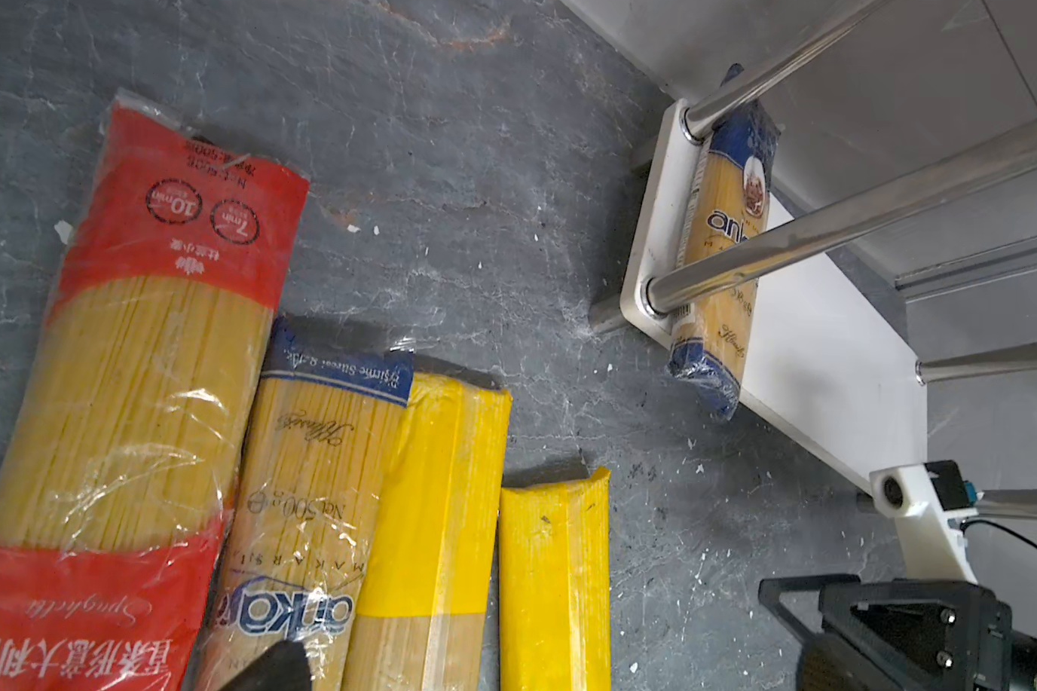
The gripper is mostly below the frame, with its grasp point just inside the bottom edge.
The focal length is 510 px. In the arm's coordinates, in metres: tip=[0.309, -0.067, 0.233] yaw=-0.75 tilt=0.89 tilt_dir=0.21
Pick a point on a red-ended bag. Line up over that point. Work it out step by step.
Red-ended bag: at (71, 622)
Going straight down, the gripper lands at: (322, 574)
Gap right in the image: about -0.088 m
Gap up in the image: about -0.010 m
Image right, in the arm's axes = (cos(yaw), sin(yaw)) = (cos(-0.75), sin(-0.75)) = (0.732, -0.682)
Image up, in the arm's axes = (-sin(yaw), cos(yaw)) = (0.682, 0.732)
Move = gap right * image right + gap up * image up = -0.088 * (0.732, -0.682) + (-0.010) * (0.682, 0.732) = (-0.071, 0.053) m
Target = tip + move = (0.309, -0.067) + (-0.071, 0.053) = (0.238, -0.014) m
Length of the move = sqrt((-0.071)^2 + 0.053^2) = 0.089 m
Lined up before the move (within 0.02 m)? 0.089 >= 0.02, so no
